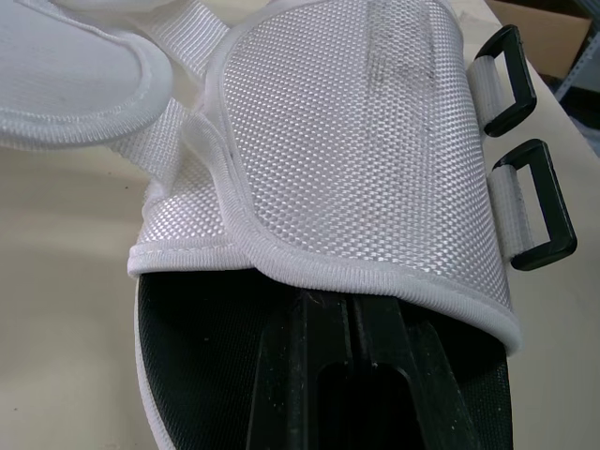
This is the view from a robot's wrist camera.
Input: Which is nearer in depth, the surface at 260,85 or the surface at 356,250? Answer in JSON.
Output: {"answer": "surface at 356,250"}
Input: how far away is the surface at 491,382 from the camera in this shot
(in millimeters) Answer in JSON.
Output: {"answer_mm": 92}
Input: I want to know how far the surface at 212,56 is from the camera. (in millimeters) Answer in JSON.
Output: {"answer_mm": 118}
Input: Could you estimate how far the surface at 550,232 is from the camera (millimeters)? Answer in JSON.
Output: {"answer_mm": 101}
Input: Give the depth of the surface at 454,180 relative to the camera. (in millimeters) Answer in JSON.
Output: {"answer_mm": 96}
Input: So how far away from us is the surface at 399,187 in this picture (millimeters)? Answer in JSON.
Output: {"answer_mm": 89}
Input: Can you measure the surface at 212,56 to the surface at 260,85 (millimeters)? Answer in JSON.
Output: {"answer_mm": 23}
